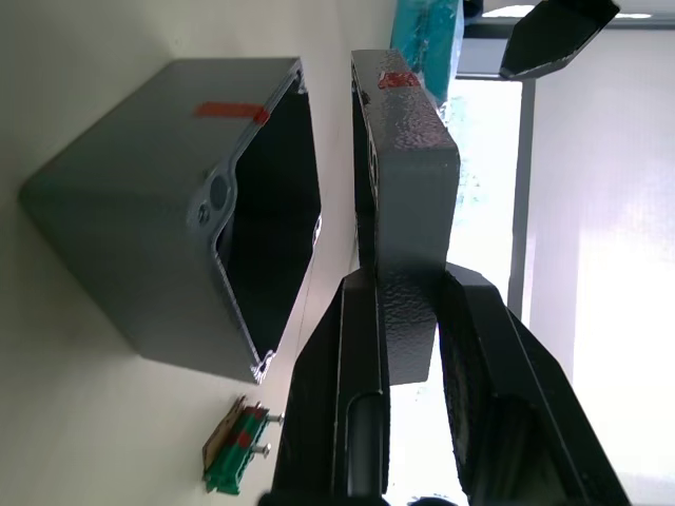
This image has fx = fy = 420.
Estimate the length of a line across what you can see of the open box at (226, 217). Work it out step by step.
Physical size ≈ 8.3 cm
Edge pixels: (128, 96), (294, 300)
Apparent size = √((294 - 128)² + (300 - 96)²) = 263 px
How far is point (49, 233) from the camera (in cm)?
9.2
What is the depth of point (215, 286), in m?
0.093
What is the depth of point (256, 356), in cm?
11.9
